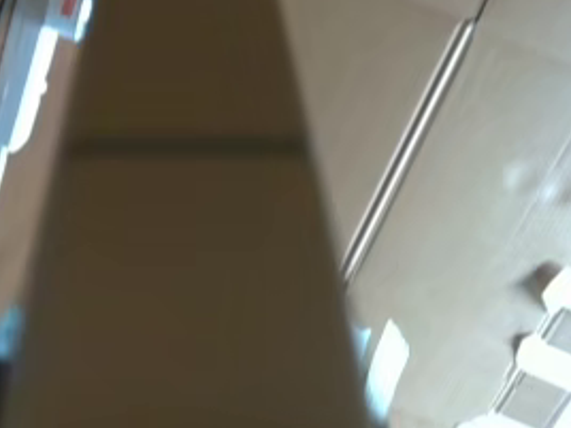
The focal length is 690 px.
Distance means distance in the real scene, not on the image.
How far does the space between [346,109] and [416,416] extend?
1.677ft

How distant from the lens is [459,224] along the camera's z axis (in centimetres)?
102.5

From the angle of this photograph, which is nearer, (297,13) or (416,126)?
(297,13)

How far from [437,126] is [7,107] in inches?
24.67

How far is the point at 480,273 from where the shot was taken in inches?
41.47

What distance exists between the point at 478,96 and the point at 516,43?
0.261ft

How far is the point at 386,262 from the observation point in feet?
3.40

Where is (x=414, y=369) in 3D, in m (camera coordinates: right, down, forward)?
(0.196, 0.243, 1.099)

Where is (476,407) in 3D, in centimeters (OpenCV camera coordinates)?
(29.8, 30.9, 112.9)

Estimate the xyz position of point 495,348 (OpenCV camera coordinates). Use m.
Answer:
(0.316, 0.207, 1.096)

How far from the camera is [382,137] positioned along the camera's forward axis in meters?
0.97

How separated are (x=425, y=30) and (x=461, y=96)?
102mm

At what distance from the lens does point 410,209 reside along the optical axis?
101.1cm

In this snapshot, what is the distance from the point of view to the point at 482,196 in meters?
1.01

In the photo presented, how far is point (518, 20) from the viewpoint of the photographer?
939 mm

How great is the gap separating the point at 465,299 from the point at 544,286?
115mm

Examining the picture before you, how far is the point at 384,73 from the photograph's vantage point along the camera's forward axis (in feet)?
3.10

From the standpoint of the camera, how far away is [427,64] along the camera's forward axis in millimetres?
946

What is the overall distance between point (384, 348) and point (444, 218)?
221mm
